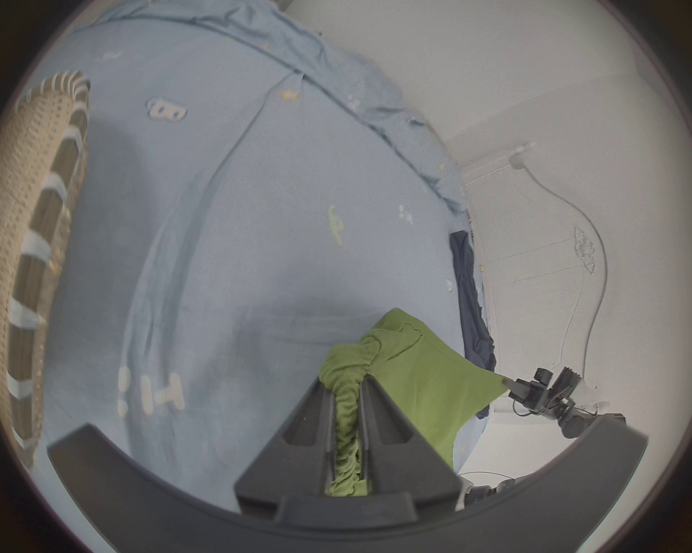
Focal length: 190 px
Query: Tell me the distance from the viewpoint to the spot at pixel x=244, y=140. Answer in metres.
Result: The distance from the camera to the spot at pixel x=244, y=140 is 0.156 m.
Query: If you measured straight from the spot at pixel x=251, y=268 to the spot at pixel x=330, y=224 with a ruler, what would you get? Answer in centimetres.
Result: In the real scene, the spot at pixel x=251, y=268 and the spot at pixel x=330, y=224 are separated by 10.7 cm, point to point.
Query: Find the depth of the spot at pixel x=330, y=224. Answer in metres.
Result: The depth of the spot at pixel x=330, y=224 is 0.212 m.
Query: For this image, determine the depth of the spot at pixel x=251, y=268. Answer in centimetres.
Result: The z-distance from the camera to the spot at pixel x=251, y=268 is 14.2 cm.
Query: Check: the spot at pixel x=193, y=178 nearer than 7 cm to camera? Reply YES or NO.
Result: NO
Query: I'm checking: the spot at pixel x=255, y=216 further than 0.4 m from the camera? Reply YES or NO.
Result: NO
